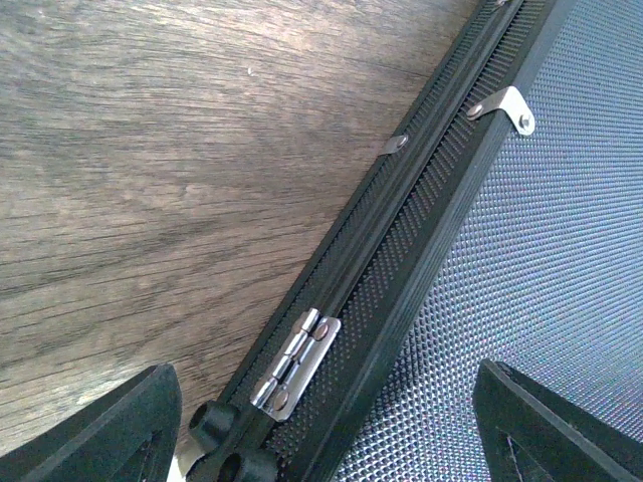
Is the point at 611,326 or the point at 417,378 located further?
the point at 611,326

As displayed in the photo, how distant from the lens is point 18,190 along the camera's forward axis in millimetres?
109

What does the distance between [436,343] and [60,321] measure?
0.11 meters

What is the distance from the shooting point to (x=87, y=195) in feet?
0.39

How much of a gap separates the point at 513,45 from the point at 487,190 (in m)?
0.06

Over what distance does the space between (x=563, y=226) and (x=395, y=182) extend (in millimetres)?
70

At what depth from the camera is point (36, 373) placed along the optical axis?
0.11m

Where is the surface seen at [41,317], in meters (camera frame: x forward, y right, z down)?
(0.111, -0.081, 0.021)

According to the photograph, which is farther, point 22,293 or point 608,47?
point 608,47

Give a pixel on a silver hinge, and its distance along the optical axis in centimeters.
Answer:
(295, 362), 10.8 centimeters

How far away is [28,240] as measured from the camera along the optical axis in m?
0.11

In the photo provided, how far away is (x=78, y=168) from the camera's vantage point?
117mm

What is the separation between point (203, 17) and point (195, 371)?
0.12m

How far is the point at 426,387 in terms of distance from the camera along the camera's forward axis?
0.11 m

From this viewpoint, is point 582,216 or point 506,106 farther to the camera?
point 582,216

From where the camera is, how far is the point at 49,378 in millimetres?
111

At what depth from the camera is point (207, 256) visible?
0.14 meters

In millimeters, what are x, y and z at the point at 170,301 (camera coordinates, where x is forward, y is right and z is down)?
(129, -51, 19)
